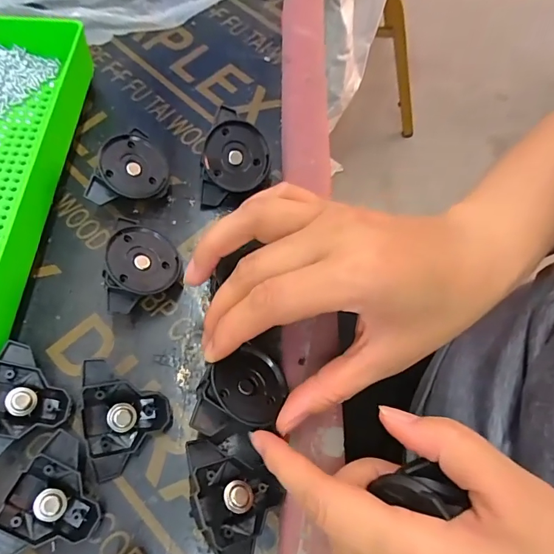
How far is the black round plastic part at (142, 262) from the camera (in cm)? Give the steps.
Endpoints: (126, 222), (126, 315)
True span ~ 5.5 cm
Span in pixels = 315 - 222 = 93 px
Focal length ~ 430 px
Depth = focal length * true span / span in pixels = 430 * 5.5 / 93 = 25.4 cm
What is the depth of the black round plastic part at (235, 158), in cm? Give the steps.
Endpoints: (231, 108), (231, 209)
True span ~ 6.4 cm
Span in pixels = 209 - 108 = 101 px
Depth = focal length * true span / span in pixels = 430 * 6.4 / 101 = 27.2 cm
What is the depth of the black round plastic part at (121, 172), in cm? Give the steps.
Endpoints: (88, 185), (169, 184)
True span ~ 5.2 cm
Span in pixels = sqrt((169 - 88)**2 + (185 - 184)**2) = 81 px
Depth = focal length * true span / span in pixels = 430 * 5.2 / 81 = 27.6 cm
